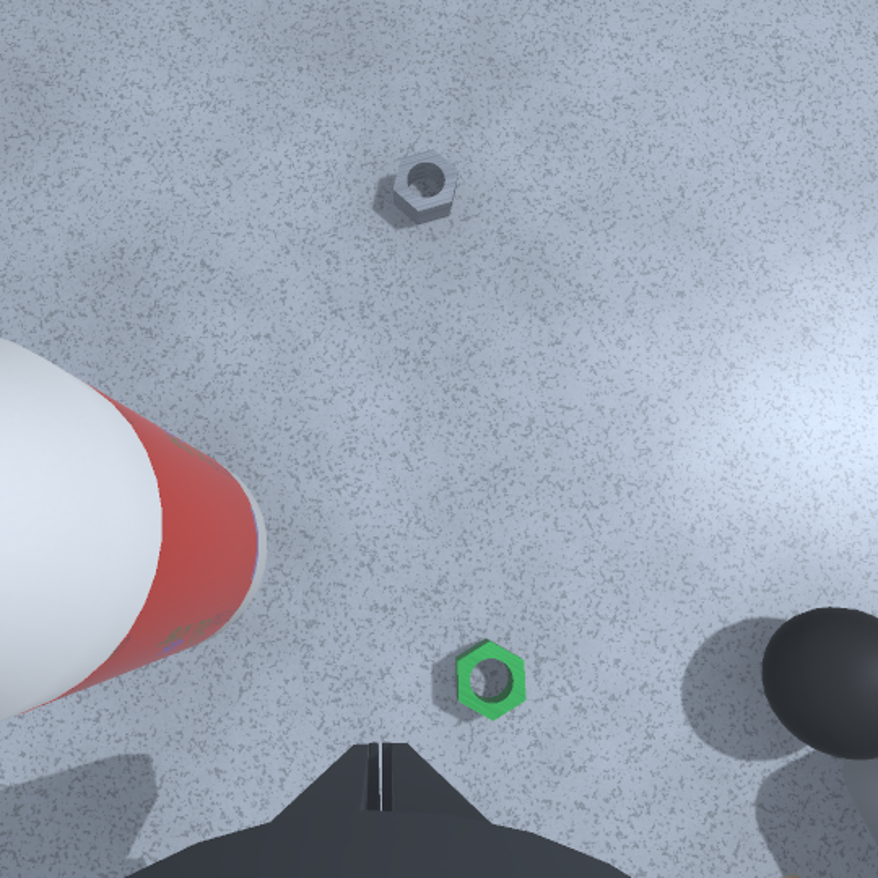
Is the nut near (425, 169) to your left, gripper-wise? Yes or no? No
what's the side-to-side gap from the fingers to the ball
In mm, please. 117 to the right
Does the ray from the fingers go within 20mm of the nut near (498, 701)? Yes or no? No
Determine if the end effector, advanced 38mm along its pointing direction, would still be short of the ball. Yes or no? Yes
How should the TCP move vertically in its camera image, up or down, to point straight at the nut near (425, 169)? up
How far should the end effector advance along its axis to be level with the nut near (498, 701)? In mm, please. 84
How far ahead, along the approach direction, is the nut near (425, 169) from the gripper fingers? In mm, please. 135
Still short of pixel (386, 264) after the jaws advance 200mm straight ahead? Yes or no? No
